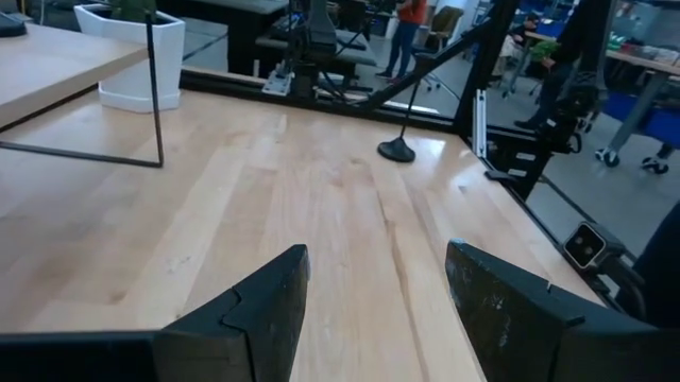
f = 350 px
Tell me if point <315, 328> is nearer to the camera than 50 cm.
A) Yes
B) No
A

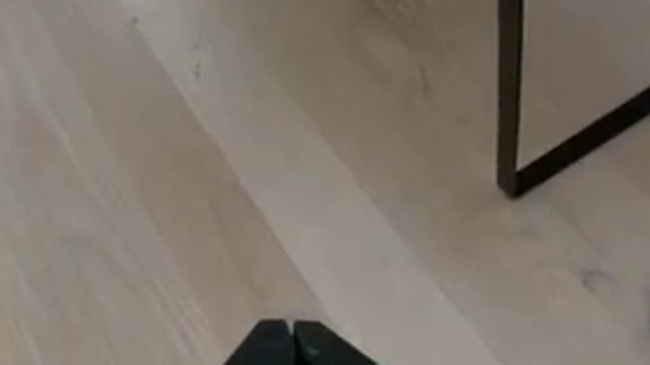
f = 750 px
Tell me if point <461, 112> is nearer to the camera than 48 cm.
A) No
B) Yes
B

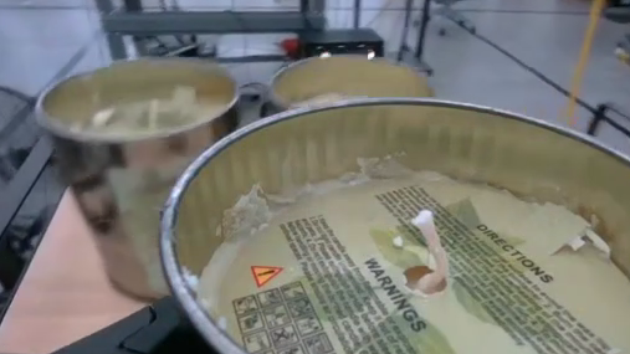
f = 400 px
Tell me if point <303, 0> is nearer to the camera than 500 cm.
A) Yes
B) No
A

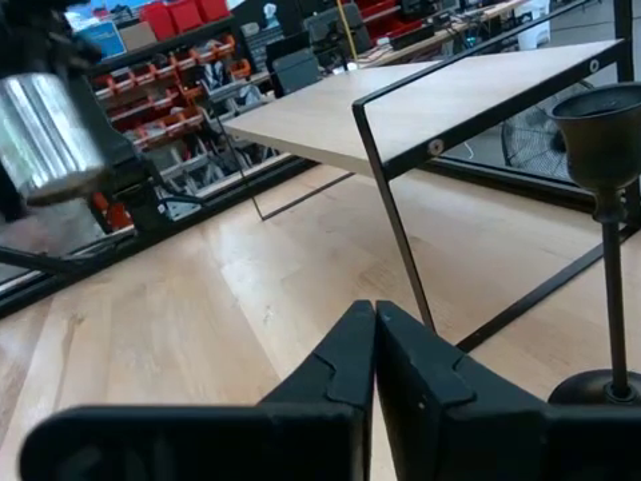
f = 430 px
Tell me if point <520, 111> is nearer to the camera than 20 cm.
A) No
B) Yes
A

